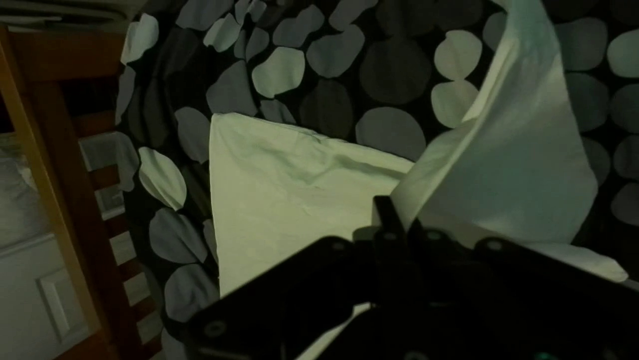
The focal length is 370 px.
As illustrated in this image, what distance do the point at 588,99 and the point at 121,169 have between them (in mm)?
692

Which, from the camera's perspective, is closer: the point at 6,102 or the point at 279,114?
the point at 279,114

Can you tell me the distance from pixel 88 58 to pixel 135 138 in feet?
0.581

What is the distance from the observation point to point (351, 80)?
42.6 centimetres

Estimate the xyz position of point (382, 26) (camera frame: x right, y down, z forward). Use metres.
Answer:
(0.070, -0.180, 0.425)

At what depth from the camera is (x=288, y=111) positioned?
18.54 inches

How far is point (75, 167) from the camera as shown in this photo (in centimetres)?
64.6

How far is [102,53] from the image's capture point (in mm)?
667

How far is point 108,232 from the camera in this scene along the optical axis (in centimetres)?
70.9

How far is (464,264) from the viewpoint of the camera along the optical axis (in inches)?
4.10

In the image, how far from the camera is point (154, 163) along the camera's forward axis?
60.8 cm

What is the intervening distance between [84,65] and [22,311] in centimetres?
111.3

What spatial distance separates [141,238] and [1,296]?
3.292 feet

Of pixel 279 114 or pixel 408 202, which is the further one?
pixel 279 114

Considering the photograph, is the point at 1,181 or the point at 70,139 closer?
the point at 70,139

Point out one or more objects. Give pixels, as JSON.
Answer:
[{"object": "cream towel", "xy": [284, 204]}]

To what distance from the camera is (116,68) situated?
0.691 meters

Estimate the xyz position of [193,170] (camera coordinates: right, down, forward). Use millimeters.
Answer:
(-203, -17, 578)
